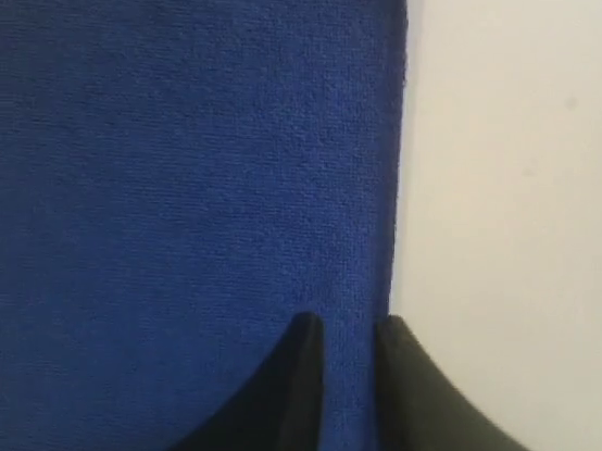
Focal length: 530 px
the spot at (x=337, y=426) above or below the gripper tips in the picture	below
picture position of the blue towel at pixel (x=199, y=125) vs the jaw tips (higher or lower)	higher
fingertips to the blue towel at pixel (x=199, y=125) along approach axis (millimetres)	52
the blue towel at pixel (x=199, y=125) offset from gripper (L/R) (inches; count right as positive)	-1.6
